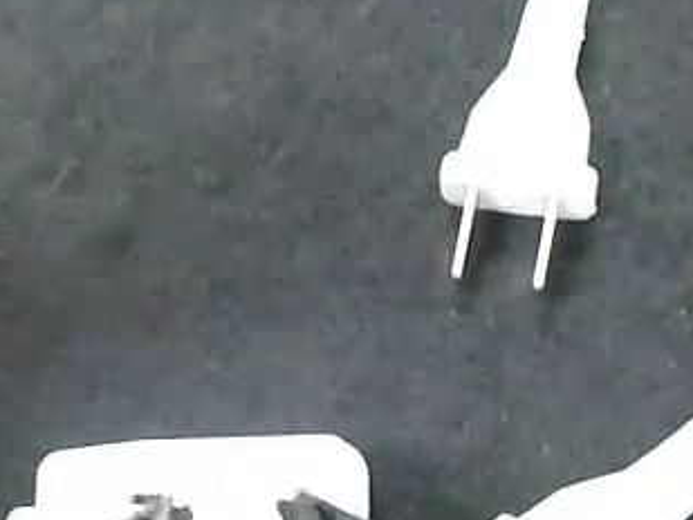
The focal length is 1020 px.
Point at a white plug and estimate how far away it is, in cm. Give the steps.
Pixel: (521, 158)
Edges: (465, 131), (590, 131)
Apparent span = 590 - 465 = 125 px
Physical span ~ 1.9 cm
Distance = focal length * physical span / apparent span = 1020 * 1.9 / 125 = 15.5 cm
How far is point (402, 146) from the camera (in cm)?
17.1
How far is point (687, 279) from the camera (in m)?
0.159
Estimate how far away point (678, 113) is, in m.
0.164
